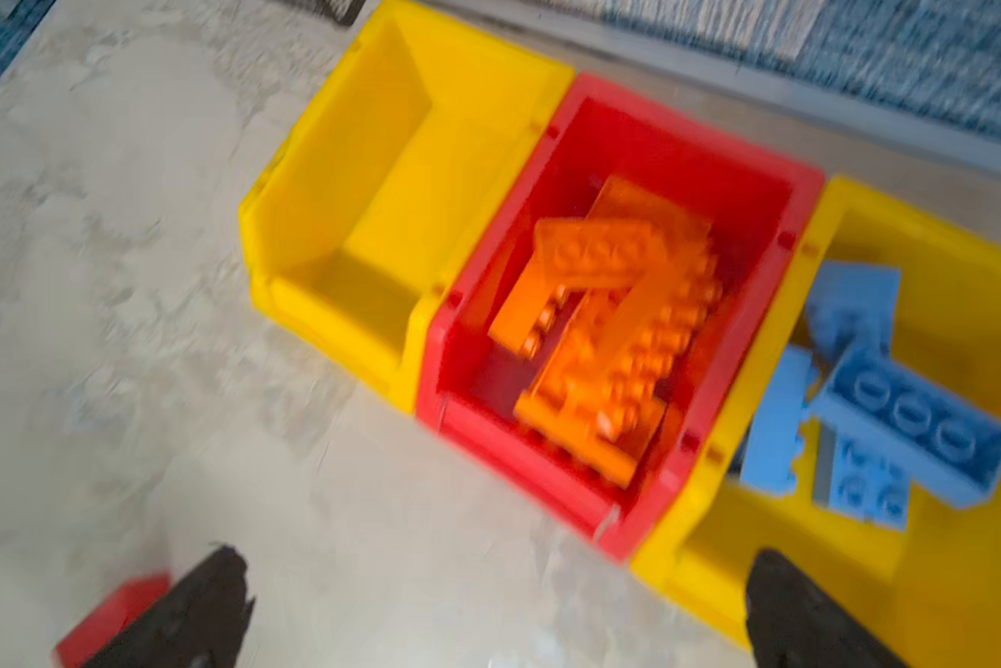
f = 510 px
The breadth of the red bin at <612, 132> is about 118 mm.
End to end, the red bin at <612, 132> spans about 179 mm.
The physical length of the yellow bin at <370, 205> comes to roughly 180 mm.
